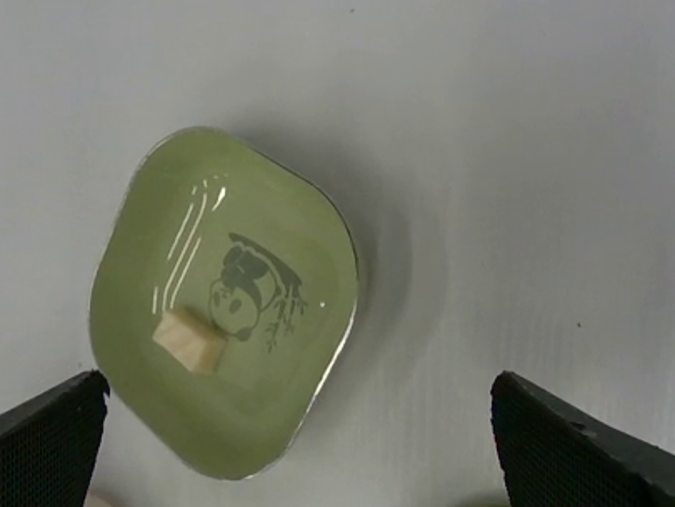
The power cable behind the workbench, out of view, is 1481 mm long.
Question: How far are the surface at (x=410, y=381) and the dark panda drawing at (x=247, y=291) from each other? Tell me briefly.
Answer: About 3.7 inches.

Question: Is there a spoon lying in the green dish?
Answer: No, there's no spoon.

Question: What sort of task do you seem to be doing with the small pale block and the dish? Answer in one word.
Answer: Manipulation

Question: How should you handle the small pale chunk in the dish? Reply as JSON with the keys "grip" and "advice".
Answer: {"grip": "gentle", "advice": "Close the fingers slowly on its sides and avoid bumping the dish"}

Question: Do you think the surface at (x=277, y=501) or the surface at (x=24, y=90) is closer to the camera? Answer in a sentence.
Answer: The surface at (x=277, y=501) is nearer.

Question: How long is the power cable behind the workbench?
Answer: 1481 mm

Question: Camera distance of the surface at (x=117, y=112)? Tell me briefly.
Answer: Roughly 14.8 inches.

